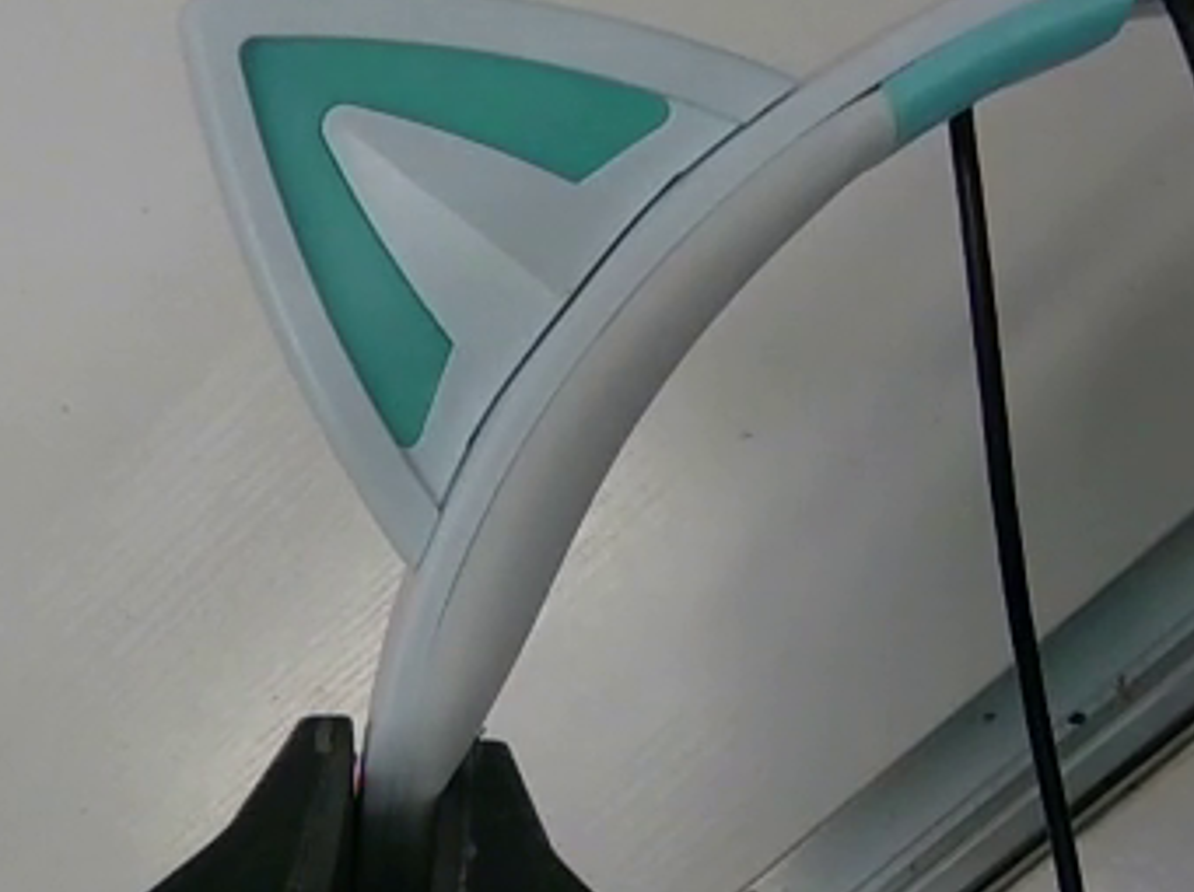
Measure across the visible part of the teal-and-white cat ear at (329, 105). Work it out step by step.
Actual span ≈ 4.0 cm
Edges: (198, 1), (568, 295)
Apparent span = √((568 - 198)² + (295 - 1)²) = 473 px
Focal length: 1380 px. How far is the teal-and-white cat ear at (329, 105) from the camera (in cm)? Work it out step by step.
Depth = focal length × actual span / apparent span = 1380 × 4.0 / 473 = 11.7 cm
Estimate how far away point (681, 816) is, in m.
0.382
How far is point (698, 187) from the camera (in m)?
0.115
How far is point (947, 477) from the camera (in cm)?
36.1
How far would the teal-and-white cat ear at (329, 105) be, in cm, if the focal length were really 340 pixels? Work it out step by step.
Depth = focal length × actual span / apparent span = 340 × 4.0 / 473 = 2.9 cm
